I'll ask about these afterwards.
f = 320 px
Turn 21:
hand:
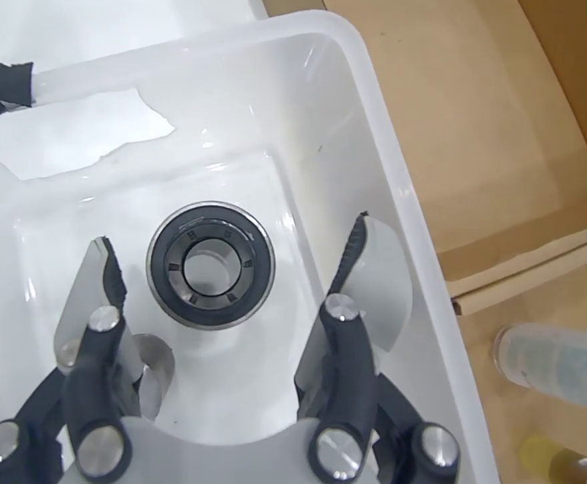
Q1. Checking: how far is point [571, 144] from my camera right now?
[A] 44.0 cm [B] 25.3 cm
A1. B

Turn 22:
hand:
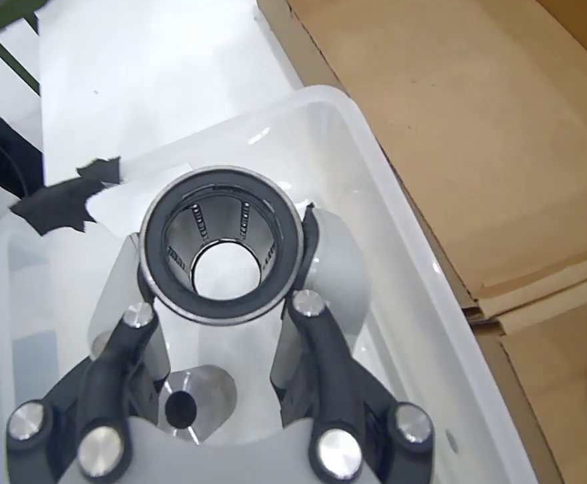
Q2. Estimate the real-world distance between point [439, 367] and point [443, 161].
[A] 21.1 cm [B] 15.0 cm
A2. B

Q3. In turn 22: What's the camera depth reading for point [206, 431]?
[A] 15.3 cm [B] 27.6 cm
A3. A

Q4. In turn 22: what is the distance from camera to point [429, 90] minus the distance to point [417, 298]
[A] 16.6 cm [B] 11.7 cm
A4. B

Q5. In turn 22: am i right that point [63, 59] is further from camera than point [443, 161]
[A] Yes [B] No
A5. A

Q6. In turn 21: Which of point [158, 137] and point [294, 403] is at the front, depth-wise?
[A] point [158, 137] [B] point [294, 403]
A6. A

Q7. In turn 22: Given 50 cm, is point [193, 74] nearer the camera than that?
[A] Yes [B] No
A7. A

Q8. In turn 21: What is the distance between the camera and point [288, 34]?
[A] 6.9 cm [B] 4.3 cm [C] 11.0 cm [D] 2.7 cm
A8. C

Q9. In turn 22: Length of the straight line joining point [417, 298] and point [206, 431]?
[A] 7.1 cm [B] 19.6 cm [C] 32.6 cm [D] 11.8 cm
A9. D

